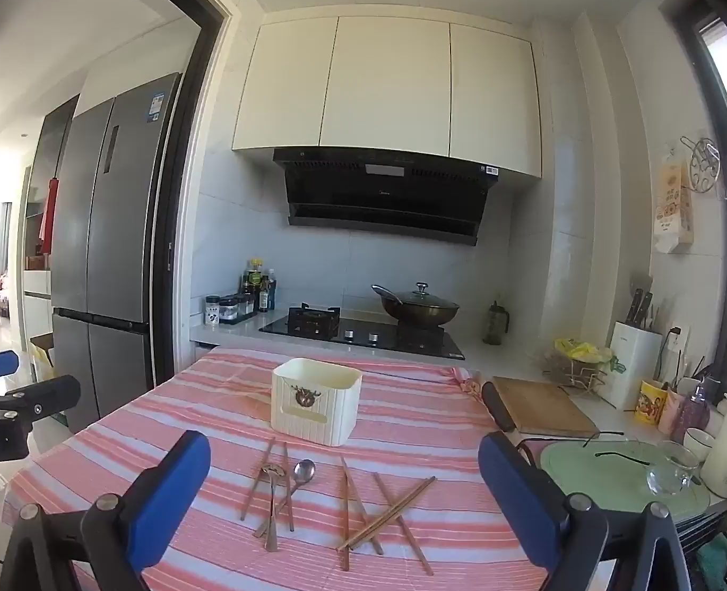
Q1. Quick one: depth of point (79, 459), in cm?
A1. 34.1 centimetres

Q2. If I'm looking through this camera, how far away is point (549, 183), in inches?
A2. 40.3 inches

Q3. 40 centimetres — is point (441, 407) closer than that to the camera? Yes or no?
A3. no

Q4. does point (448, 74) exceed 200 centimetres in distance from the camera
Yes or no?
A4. no

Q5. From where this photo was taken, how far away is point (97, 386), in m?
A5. 1.114 metres

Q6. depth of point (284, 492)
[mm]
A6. 420 millimetres

